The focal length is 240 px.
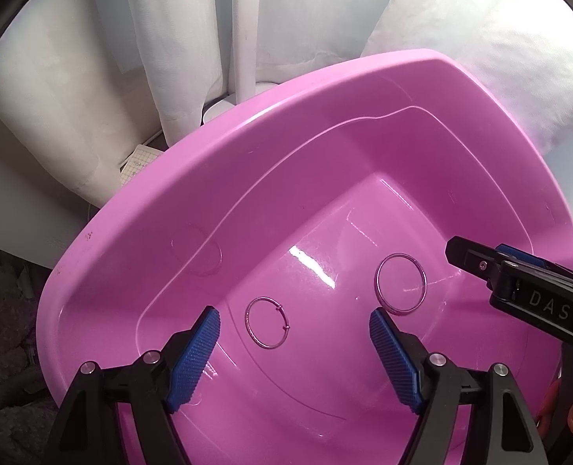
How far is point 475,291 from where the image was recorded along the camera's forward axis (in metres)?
0.22

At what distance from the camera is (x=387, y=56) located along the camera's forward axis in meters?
0.12

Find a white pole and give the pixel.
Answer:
(244, 38)

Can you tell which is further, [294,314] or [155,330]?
[294,314]

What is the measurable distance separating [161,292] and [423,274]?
0.28 metres

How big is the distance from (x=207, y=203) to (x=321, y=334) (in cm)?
19.1

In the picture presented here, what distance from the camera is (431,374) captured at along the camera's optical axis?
2.38 inches

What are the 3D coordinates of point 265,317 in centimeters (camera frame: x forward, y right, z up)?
(23.5, -2.2, -8.6)

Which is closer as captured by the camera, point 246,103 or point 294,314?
point 246,103

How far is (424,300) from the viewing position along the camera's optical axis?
25.3 cm

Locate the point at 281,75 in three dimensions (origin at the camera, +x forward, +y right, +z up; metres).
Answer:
(0.301, -0.010, 0.233)

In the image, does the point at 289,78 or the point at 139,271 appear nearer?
the point at 139,271

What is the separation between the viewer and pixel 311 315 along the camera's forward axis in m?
0.24

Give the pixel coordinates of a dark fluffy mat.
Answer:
(4, 337)

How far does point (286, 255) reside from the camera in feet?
0.84

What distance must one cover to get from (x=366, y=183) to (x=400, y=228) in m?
0.07

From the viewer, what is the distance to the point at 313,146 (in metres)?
0.14

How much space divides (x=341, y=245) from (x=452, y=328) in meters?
0.17

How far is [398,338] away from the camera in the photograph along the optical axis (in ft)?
0.27

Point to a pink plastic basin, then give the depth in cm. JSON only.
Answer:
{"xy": [334, 78], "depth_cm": 10.0}
